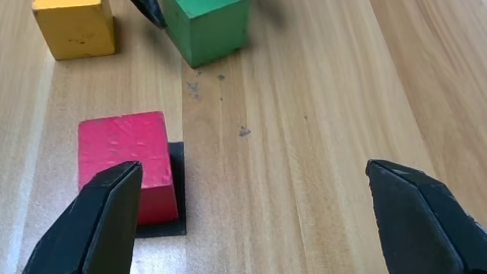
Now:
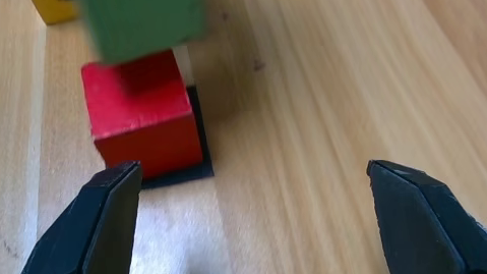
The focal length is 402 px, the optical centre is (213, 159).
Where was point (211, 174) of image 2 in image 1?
[184, 231]
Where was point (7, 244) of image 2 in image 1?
out of view
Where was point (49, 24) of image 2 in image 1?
[58, 60]
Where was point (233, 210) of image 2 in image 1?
[197, 269]
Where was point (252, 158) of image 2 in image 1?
[223, 222]
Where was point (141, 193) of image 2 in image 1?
hidden
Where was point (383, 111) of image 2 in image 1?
[348, 194]
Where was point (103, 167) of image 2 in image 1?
hidden
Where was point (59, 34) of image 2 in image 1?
[66, 71]
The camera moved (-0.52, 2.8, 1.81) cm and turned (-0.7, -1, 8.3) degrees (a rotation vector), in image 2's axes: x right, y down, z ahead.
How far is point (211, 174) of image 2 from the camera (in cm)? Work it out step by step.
In image 1: (184, 231)
Lens distortion: small
Corrected for the turn = (184, 231) rotated by (0.7, 1, -8.3) degrees = (201, 229)
Disparity in y = 229 - 174 = 55 px
Pixels from centre = 229 - 159 = 70 px
Depth = (focal length * move down - pixels from centre * move ahead) / disparity = (402 * 2.8 - 70 * 1.81) / 55 = (1125.6 - 126.7) / 55 = 998.9 / 55 = 18.2 cm
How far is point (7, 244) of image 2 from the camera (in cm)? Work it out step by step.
In image 1: out of view, so can't triangulate
Depth by eye ≈ 16.9 cm
